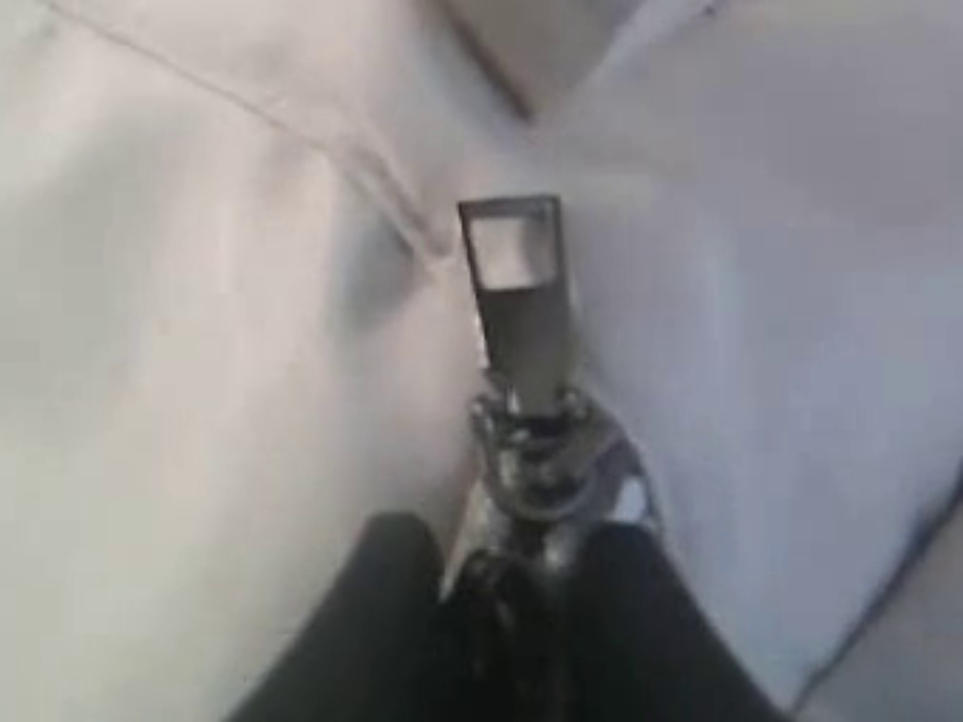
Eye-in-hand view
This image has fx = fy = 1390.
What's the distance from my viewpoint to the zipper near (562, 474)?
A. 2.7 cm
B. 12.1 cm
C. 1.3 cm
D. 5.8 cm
B

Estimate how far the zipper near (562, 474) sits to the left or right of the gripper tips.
0.5 cm right

